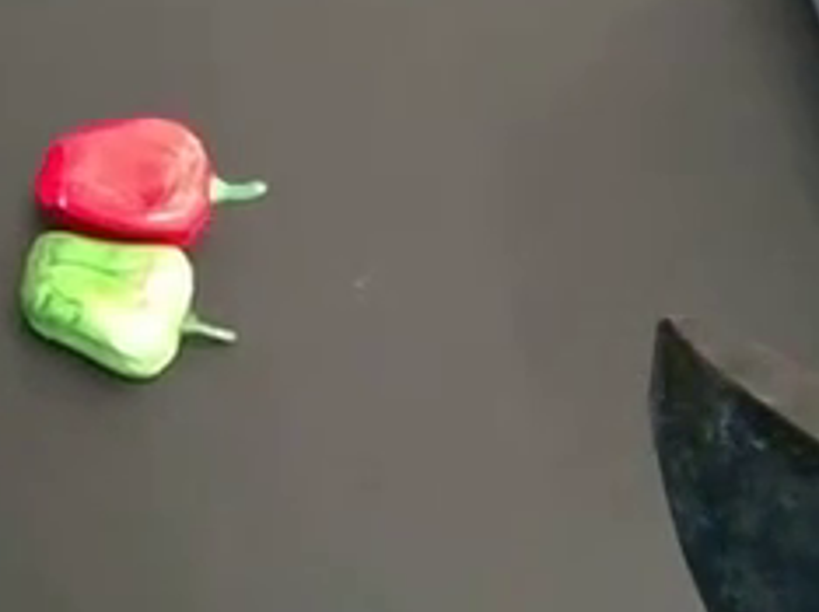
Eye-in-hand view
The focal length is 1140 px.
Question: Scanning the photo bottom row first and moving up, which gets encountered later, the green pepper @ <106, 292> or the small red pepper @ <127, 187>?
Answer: the small red pepper

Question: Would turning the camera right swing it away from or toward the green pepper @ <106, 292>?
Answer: away from

